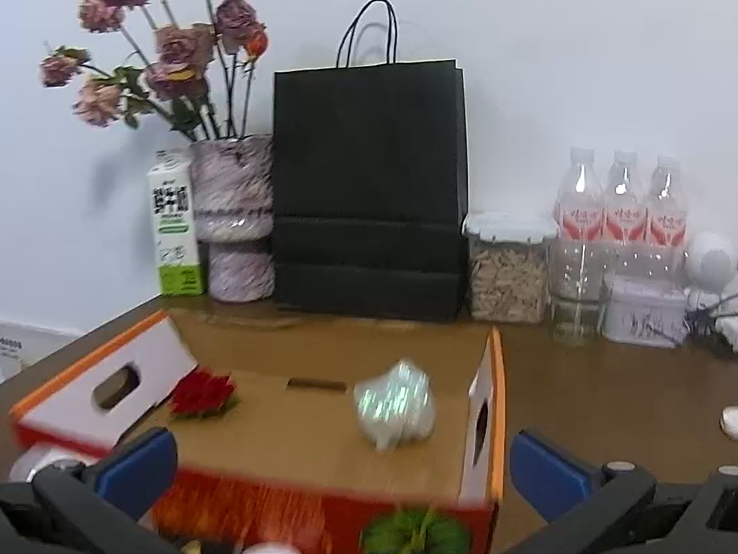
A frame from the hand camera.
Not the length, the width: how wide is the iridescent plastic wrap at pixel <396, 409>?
0.057m
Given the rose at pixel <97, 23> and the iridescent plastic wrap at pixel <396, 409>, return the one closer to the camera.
the iridescent plastic wrap
